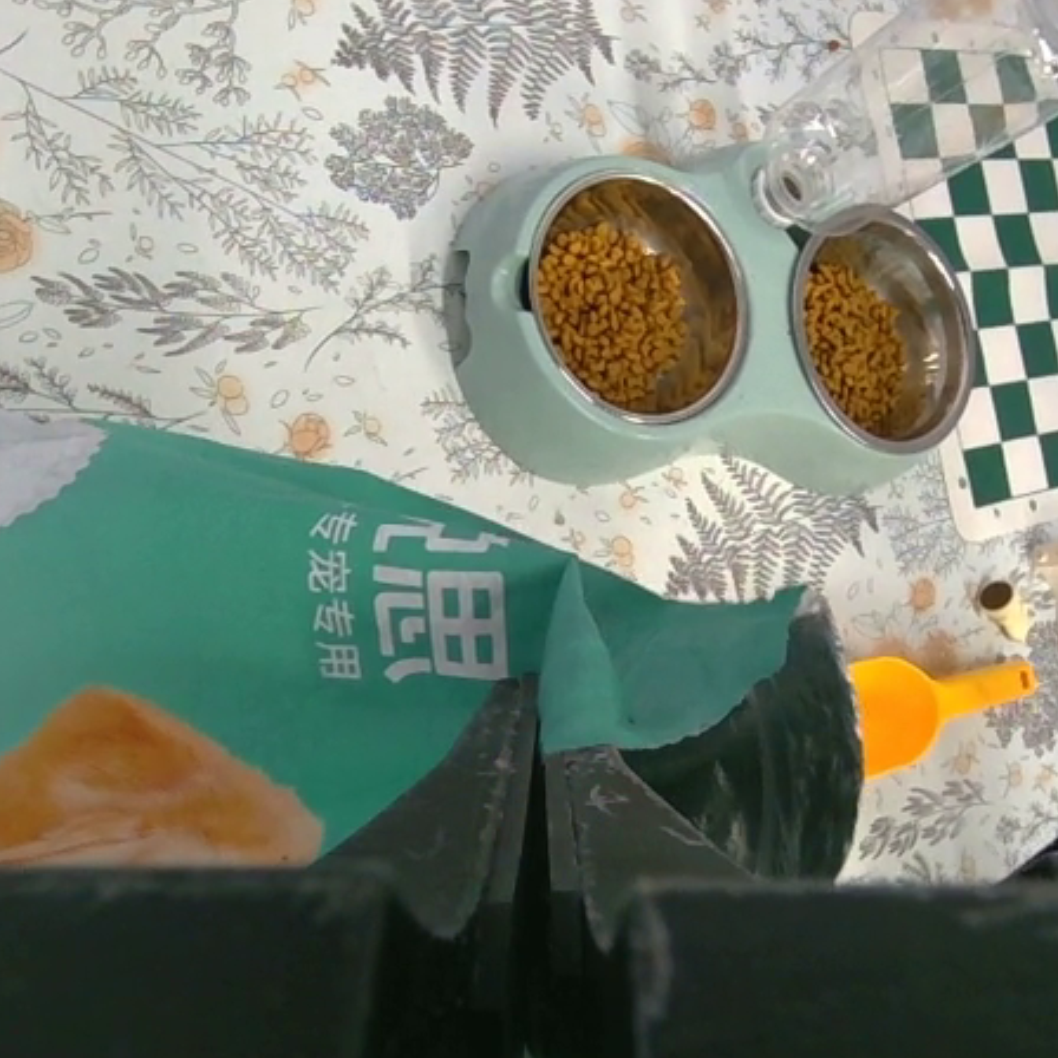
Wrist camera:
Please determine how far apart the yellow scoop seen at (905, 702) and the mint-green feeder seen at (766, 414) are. Estimated: 0.173 m.
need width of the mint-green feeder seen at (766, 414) 0.156 m, roughly.
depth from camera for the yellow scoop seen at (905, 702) The yellow scoop seen at (905, 702) sits about 0.540 m away.
